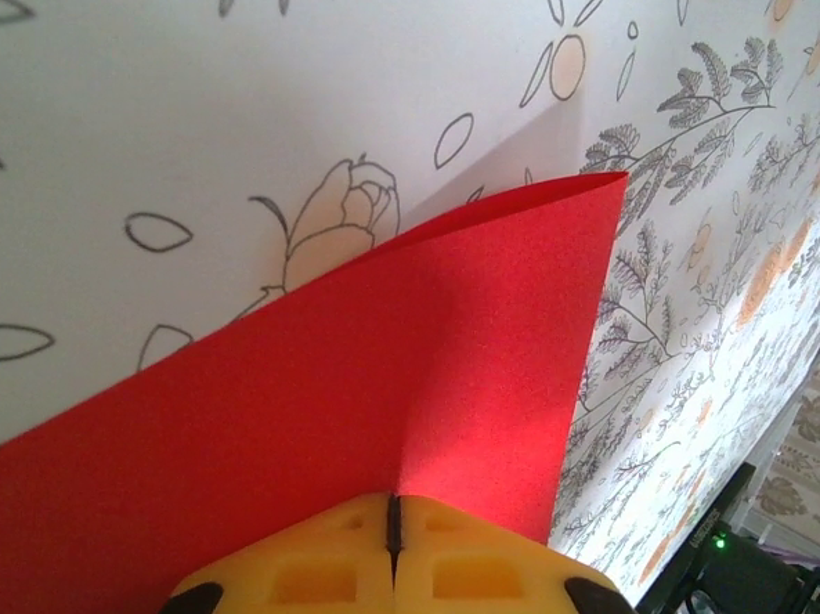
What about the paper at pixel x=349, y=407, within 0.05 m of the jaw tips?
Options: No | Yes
Yes
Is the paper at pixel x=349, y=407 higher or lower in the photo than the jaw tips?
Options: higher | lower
higher
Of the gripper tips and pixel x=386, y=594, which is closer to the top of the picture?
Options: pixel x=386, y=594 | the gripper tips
the gripper tips
